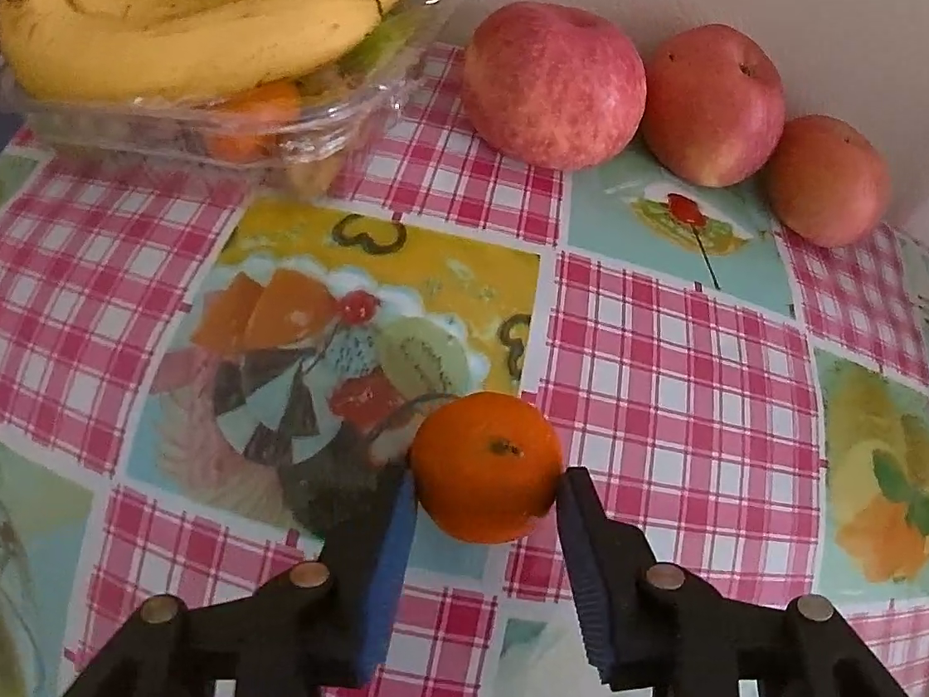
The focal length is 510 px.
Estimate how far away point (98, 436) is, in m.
0.124
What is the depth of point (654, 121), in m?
0.206
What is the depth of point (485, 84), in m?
0.173
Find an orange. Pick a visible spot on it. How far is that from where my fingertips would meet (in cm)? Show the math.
Where the fingertips would meet: pixel (479, 477), depth ~ 13.1 cm
Orange: pixel (487, 459), depth ~ 11.3 cm
Ahead = object depth - fingertip depth = 11.3 - 13.1 = -1.8 cm
Right of the fingertips ~ 0.2 cm
Down from the fingertips ~ -0.9 cm
Total distance = sqrt(ahead**2 + right**2 + down**2) = sqrt((-1.8)**2 + 0.2**2 + (-0.9)**2) = 2.0 cm
